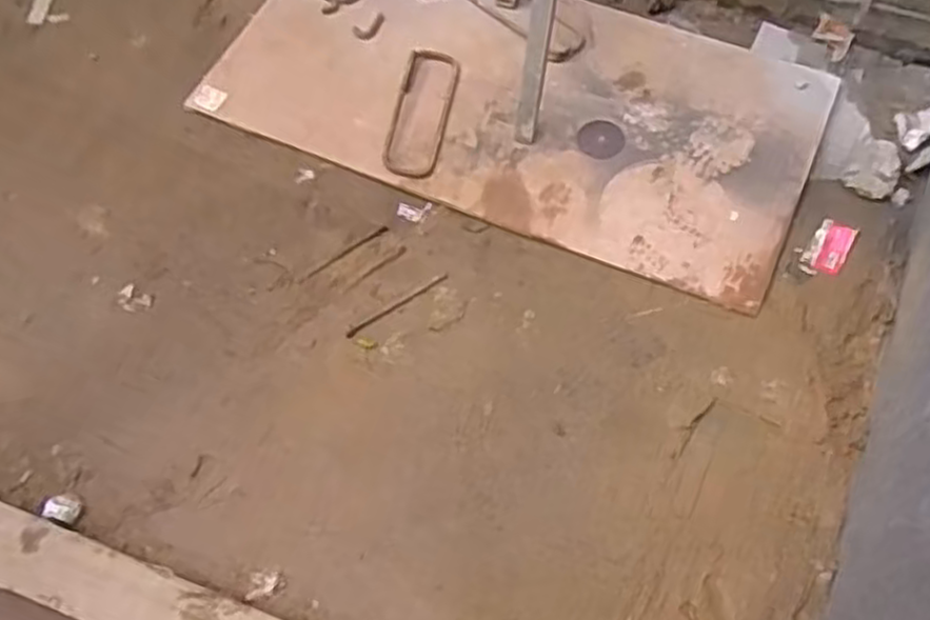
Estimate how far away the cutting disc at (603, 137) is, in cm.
159.1
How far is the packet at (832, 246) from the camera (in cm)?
148.3
